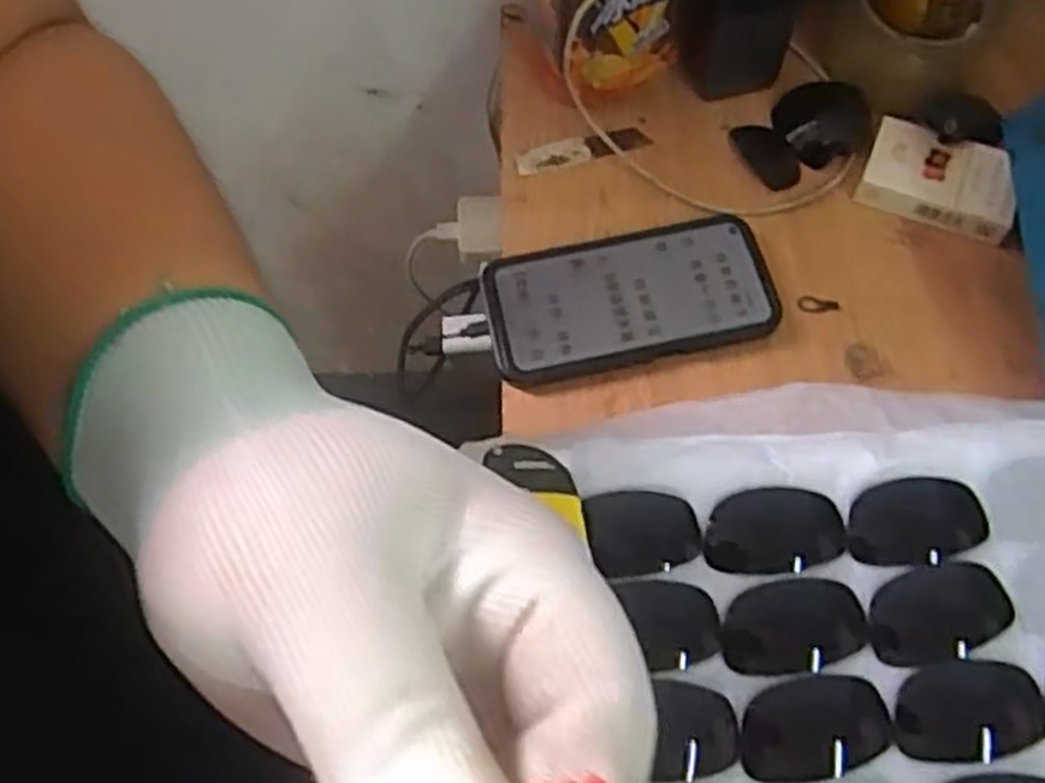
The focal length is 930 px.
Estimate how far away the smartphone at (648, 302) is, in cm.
53.8
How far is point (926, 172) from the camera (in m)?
0.560
